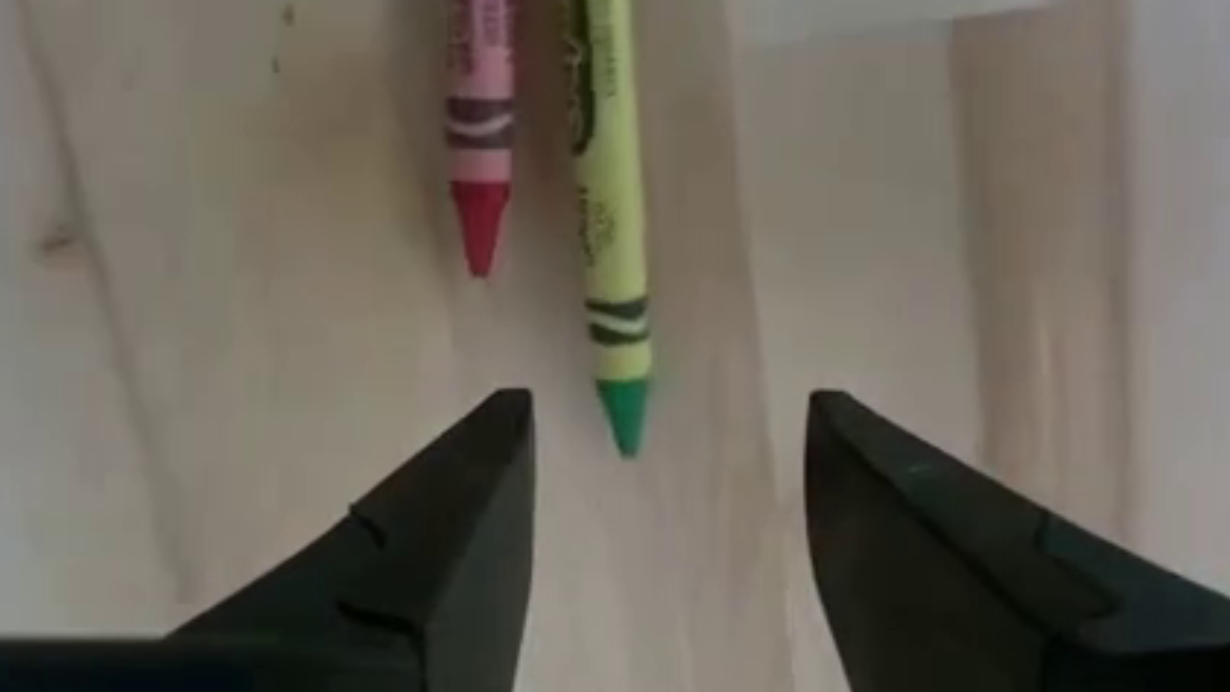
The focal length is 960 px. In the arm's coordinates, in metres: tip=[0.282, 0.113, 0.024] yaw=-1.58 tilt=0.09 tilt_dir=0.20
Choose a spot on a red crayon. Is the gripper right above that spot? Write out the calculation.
Red crayon: pixel (480, 27)
Spot straight below the gripper: (675, 356)
Error right in the picture ≈ -0.025 m
Error up in the picture ≈ 0.046 m
Picture right, in the arm's axes = (cos(yaw), sin(yaw)) = (cos(-1.58), sin(-1.58)) = (-0.009, -1.000)
Picture up, in the arm's axes = (-sin(yaw), cos(yaw)) = (1.000, -0.009)
Move = error right × picture right + error up × picture up = -0.025 × (-0.009, -1.000) + 0.046 × (1.000, -0.009) = (0.046, 0.025) m
Goal = tip + move = (0.282, 0.113) + (0.046, 0.025) = (0.328, 0.138) m
Length of the move = √(0.046² + 0.025²) = 0.052 m
Lined up (within 0.02 m)? 0.052 ≥ 0.02, so no
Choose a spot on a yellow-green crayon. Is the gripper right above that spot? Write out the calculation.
Yellow-green crayon: pixel (582, 86)
Spot straight below the gripper: (675, 356)
Error right in the picture ≈ -0.013 m
Error up in the picture ≈ 0.038 m
Picture right, in the arm's axes = (cos(yaw), sin(yaw)) = (cos(-1.58), sin(-1.58)) = (-0.009, -1.000)
Picture up, in the arm's axes = (-sin(yaw), cos(yaw)) = (1.000, -0.009)
Move = error right × picture right + error up × picture up = -0.013 × (-0.009, -1.000) + 0.038 × (1.000, -0.009) = (0.038, 0.013) m
Goal = tip + move = (0.282, 0.113) + (0.038, 0.013) = (0.320, 0.126) m
Length of the move = √(0.038² + 0.013²) = 0.040 m
Lined up (within 0.02 m)? 0.040 ≥ 0.02, so no
